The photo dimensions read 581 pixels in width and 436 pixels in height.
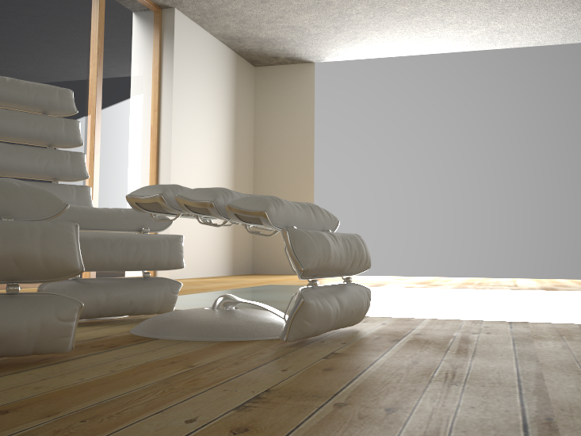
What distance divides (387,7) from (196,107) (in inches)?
79.7

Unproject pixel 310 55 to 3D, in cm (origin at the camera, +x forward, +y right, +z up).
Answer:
(778, 22, 182)

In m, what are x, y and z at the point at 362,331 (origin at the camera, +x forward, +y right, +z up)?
(2.16, 0.22, -0.35)

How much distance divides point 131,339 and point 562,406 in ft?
3.84

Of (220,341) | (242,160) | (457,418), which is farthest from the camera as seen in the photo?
(242,160)

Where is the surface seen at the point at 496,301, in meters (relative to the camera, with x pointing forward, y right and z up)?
(3.61, 1.05, -0.43)

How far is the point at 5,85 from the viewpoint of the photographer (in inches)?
113

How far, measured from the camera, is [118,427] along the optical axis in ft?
3.13

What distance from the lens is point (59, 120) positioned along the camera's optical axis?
9.85ft

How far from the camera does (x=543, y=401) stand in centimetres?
115

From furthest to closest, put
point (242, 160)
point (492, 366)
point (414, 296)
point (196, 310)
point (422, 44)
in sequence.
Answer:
point (242, 160) → point (422, 44) → point (414, 296) → point (196, 310) → point (492, 366)

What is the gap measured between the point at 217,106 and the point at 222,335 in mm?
5547

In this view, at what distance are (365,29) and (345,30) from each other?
188 mm

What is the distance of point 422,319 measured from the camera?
2.60 meters

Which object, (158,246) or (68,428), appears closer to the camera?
(68,428)

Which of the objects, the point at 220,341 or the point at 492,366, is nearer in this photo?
the point at 492,366

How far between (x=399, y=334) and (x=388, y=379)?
0.75m

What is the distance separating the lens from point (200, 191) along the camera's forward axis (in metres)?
1.92

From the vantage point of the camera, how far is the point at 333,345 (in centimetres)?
183

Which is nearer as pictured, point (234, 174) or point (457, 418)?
point (457, 418)

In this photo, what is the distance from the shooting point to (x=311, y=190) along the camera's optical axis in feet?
26.3

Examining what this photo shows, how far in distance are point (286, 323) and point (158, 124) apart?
4.78m

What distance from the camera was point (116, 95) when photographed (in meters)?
5.63
